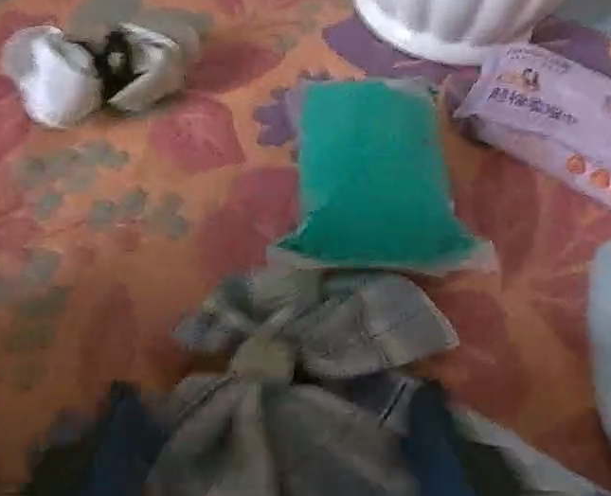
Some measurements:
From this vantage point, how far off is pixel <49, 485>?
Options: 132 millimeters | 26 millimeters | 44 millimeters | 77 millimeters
77 millimeters
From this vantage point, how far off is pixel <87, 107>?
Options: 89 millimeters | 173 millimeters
173 millimeters
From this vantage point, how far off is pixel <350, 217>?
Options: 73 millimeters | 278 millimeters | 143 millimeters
143 millimeters
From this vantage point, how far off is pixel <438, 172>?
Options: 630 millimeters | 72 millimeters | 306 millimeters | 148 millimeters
148 millimeters
